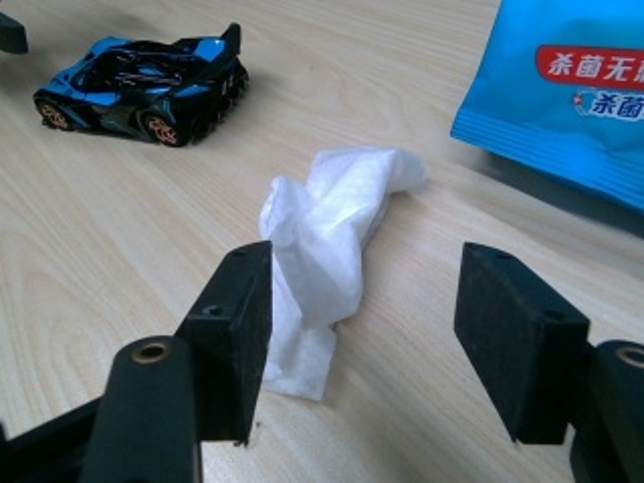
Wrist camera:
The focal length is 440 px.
From the camera's view, the space between the car and the soft white wipe lies on which side of the car, right or left? Return JSON.
Answer: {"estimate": "right"}
If this photo were mirrored by mistake, on which side of the car would the soft white wipe appear, right or left? Return JSON.
Answer: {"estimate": "left"}
